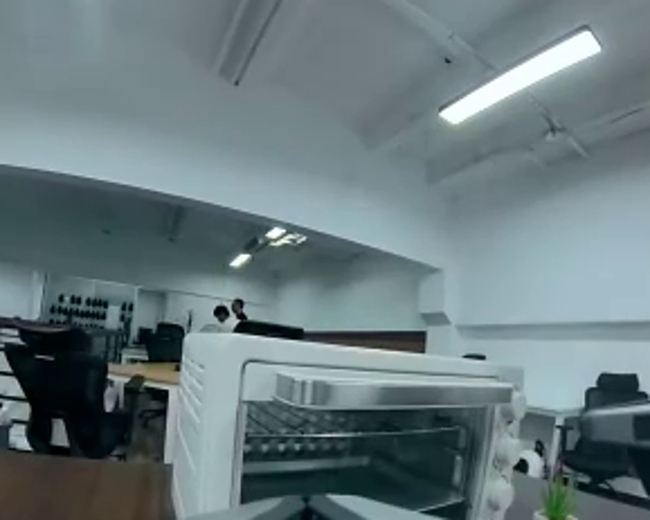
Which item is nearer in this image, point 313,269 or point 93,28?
point 93,28

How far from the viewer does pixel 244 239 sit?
13.778 feet

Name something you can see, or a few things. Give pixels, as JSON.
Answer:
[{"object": "oven", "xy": [342, 437]}]

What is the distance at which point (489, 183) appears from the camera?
342.2 cm

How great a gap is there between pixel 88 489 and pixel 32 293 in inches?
156.92

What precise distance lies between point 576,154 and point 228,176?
2.984 meters

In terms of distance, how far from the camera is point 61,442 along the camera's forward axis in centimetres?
124.1

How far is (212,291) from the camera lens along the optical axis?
400.8cm

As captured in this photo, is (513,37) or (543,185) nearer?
(513,37)

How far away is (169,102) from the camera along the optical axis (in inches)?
96.12

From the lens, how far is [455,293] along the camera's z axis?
3.456 meters

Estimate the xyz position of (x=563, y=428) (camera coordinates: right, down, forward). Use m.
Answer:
(1.739, 1.133, 2.001)

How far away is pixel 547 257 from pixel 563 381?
104.7 centimetres

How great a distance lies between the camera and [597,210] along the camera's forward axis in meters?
2.462

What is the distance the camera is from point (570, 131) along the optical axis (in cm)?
242.5

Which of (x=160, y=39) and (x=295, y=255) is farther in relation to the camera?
(x=295, y=255)

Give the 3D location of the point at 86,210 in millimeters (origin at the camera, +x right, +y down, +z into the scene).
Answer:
(-2694, -649, 3368)

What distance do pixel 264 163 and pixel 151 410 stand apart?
2691 mm
